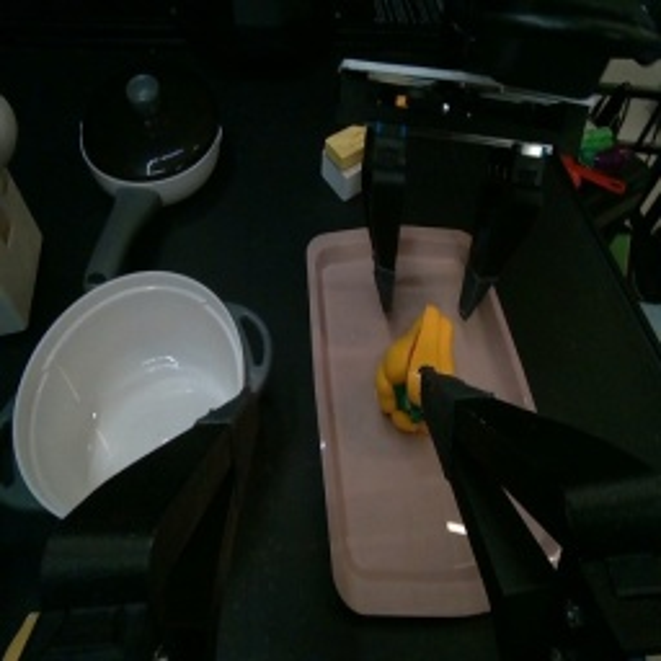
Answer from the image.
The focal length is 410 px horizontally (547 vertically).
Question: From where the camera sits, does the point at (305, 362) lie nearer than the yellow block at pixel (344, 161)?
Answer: yes

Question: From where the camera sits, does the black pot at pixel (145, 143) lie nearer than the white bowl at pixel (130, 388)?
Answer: no

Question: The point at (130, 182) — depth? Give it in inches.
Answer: 11.3 inches

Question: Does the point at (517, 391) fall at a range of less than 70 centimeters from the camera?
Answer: yes

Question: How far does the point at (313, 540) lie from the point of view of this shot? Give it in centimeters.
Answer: 22.4 centimeters

